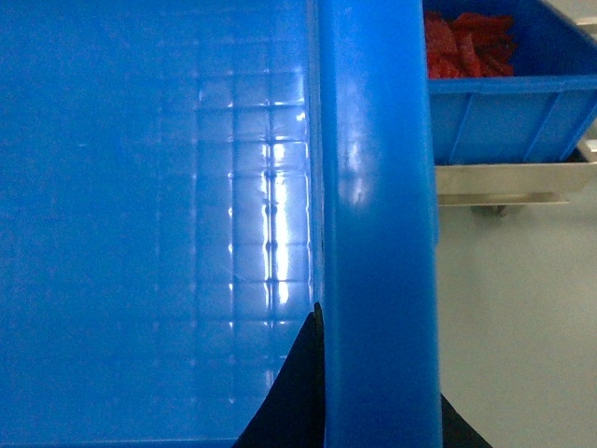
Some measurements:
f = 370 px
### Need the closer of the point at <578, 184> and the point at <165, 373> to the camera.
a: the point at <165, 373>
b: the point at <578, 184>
a

